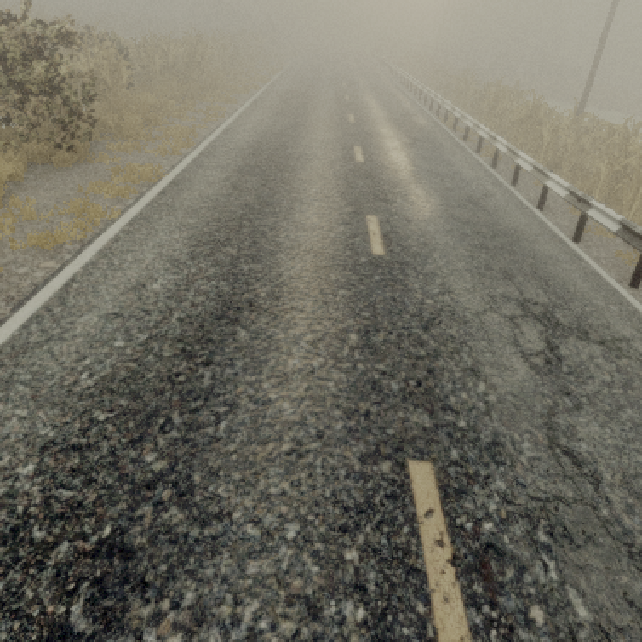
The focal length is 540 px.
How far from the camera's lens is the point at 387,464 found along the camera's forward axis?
3.91 meters

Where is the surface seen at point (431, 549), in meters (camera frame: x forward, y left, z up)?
(3.28, -0.69, -1.39)

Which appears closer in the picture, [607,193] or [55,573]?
[55,573]

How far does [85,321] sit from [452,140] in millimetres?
15032

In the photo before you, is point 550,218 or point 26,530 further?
point 550,218

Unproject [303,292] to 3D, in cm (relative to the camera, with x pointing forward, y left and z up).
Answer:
(630, 17, 33)

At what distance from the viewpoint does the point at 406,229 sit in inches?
342

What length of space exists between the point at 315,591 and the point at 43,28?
11491mm

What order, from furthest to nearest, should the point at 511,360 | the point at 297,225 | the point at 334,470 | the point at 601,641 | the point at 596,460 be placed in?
the point at 297,225
the point at 511,360
the point at 596,460
the point at 334,470
the point at 601,641

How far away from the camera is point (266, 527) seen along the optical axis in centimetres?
337

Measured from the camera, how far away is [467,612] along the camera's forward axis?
293 centimetres

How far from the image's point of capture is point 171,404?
4.38 m

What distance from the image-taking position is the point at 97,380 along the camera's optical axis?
15.2 ft

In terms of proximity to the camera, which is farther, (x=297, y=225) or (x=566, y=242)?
(x=566, y=242)

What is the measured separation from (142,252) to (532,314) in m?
4.88

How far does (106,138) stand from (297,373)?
10521 millimetres

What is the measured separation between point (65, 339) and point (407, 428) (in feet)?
10.5

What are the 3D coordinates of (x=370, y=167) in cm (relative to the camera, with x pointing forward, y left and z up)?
(1223, -116, 346)

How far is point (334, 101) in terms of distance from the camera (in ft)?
72.3

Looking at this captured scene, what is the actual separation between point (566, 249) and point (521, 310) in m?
3.24

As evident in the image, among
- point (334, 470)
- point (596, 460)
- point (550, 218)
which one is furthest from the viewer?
point (550, 218)

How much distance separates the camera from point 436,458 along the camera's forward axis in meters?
3.99

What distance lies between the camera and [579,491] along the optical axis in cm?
382
